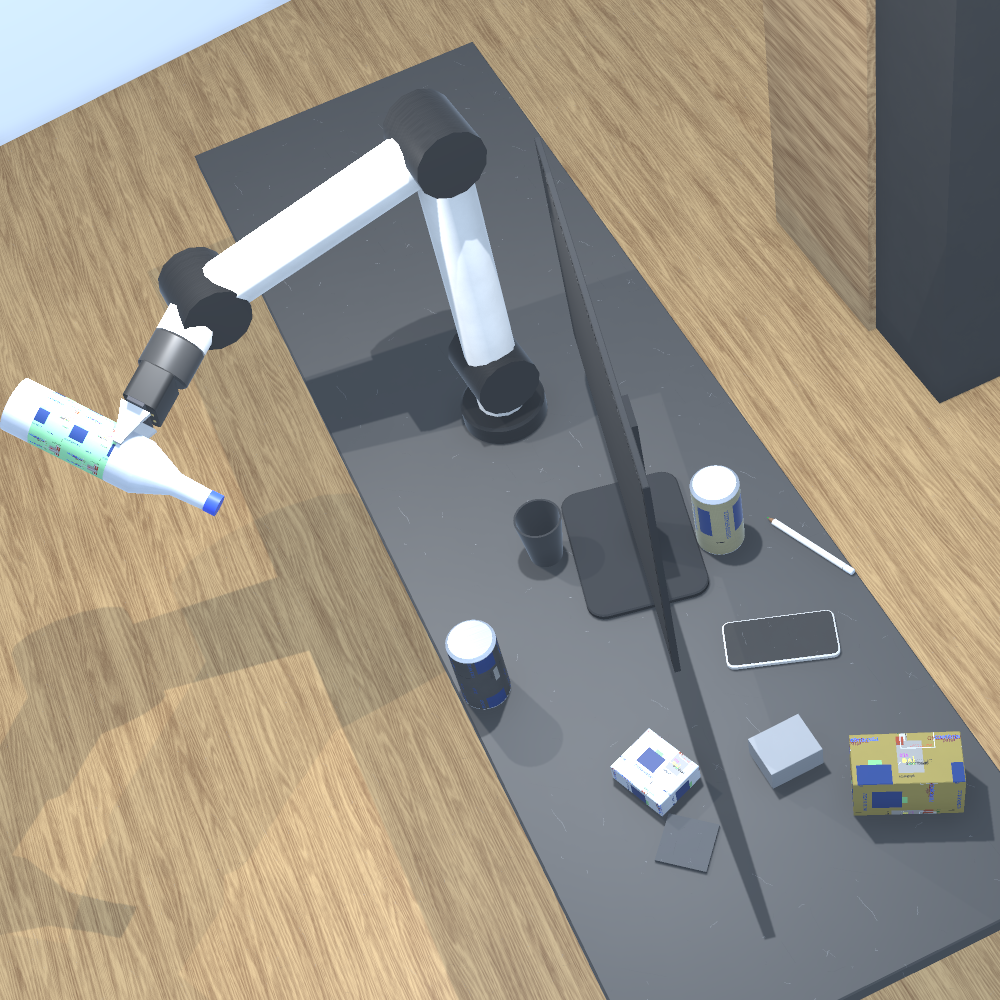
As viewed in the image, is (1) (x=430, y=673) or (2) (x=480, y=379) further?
(1) (x=430, y=673)

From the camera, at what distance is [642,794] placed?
2.120m

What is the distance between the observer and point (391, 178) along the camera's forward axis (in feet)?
7.068

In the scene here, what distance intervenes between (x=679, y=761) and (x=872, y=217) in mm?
1470

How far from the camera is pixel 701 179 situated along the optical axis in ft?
12.552

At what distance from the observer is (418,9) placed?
4395mm

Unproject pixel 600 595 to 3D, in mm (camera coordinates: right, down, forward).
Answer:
(137, 130, 2327)

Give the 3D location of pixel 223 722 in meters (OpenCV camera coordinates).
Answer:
(-0.510, 0.410, 3.159)

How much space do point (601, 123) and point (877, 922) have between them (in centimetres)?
244.0

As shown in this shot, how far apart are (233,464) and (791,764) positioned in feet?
5.766

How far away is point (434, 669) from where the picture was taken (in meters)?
3.150

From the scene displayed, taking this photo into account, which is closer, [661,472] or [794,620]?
[794,620]

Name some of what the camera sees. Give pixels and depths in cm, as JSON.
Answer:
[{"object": "bottle", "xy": [98, 447], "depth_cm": 222.6}, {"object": "block", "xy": [785, 751], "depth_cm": 210.7}]

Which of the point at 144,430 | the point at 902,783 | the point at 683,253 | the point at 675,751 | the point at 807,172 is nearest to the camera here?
the point at 902,783

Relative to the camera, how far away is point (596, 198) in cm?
384.7

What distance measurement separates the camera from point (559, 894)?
2.082 meters

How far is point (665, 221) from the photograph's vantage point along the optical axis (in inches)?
148.19

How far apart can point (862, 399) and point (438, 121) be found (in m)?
1.502
